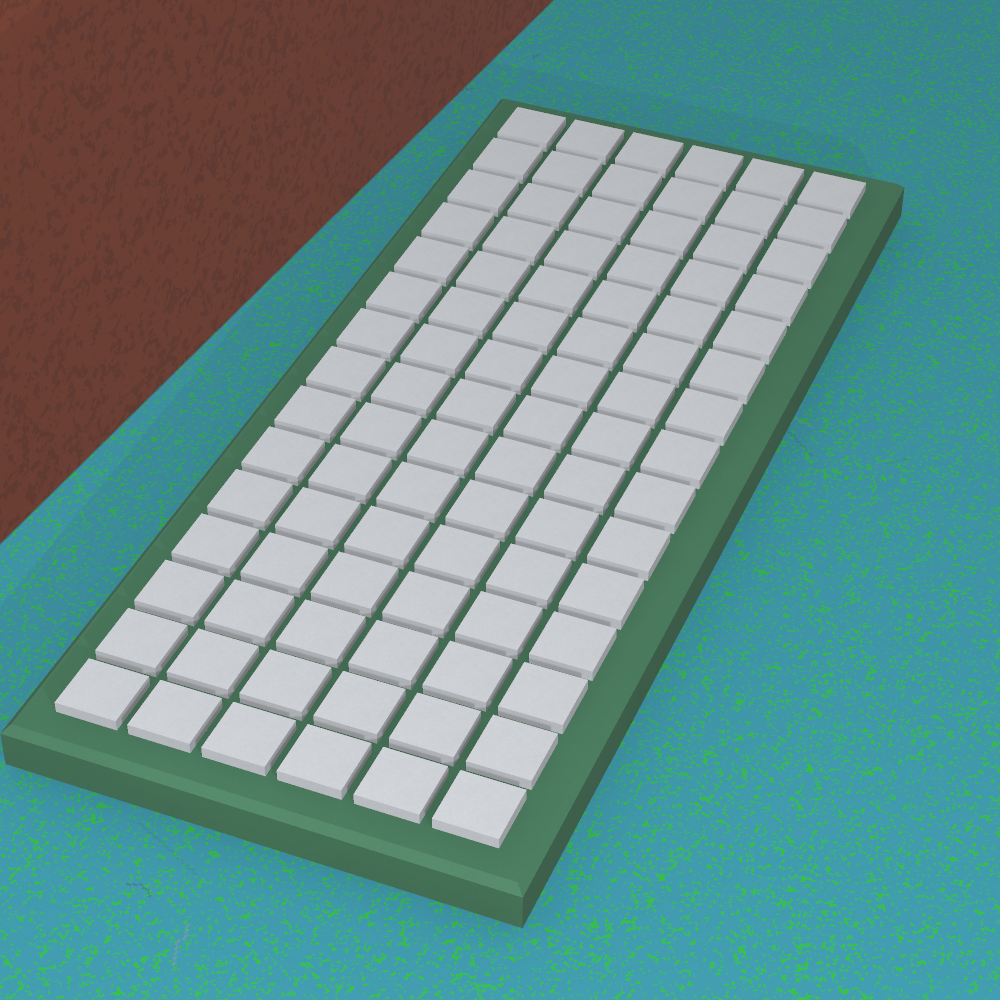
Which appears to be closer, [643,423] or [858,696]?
[858,696]

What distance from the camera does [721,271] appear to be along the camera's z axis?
73.3cm

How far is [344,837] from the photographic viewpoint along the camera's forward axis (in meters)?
0.574

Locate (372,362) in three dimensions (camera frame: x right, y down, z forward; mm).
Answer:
(-34, -37, 700)

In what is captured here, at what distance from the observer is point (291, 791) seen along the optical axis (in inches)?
22.96

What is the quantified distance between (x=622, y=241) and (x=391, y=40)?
2.274 feet

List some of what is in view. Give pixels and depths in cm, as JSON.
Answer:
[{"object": "keyboard", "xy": [470, 511], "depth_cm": 65.3}]

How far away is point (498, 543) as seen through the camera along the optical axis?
25.35 inches

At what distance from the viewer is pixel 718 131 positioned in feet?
2.694

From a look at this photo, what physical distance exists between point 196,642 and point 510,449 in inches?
4.10

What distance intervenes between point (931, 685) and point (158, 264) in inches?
27.73

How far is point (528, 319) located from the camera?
715 mm

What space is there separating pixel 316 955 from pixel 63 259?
0.670 m

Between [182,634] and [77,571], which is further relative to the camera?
[77,571]

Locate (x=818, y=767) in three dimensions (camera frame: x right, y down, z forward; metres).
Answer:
(0.074, 0.062, 0.608)

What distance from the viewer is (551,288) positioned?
2.383 ft

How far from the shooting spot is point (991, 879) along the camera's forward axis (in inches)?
22.89
